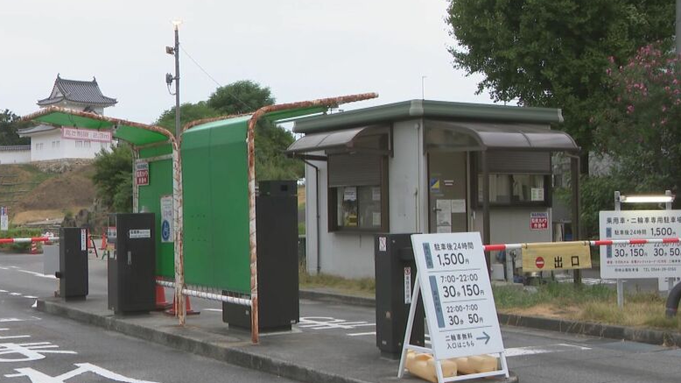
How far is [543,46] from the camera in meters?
28.1

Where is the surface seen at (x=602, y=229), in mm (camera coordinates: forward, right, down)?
(13083, 3893, 559)

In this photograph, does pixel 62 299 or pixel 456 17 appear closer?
pixel 62 299

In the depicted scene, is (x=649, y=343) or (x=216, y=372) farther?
(x=649, y=343)

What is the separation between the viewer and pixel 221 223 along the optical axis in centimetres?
1108

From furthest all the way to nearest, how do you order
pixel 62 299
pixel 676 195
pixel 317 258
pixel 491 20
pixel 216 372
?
pixel 491 20
pixel 676 195
pixel 317 258
pixel 62 299
pixel 216 372

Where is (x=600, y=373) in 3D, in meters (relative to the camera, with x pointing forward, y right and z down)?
(8.99, 2.66, 1.86)

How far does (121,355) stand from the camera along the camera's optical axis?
1046 centimetres

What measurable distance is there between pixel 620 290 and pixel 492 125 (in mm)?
5274

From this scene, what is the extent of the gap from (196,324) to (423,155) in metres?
6.26

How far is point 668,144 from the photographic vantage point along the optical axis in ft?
78.3

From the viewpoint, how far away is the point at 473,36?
29576 mm

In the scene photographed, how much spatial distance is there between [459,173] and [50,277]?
500 inches

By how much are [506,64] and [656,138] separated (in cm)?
690

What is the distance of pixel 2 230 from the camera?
5015 centimetres

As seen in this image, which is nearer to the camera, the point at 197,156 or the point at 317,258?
the point at 197,156

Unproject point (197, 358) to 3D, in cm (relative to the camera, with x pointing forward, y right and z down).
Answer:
(1021, -166, 193)

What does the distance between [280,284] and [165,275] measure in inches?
111

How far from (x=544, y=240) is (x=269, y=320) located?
867 centimetres

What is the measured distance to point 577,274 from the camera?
15.5 meters

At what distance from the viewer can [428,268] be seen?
26.2 feet

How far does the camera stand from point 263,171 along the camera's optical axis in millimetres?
47074

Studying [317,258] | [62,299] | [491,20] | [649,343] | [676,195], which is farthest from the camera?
[491,20]
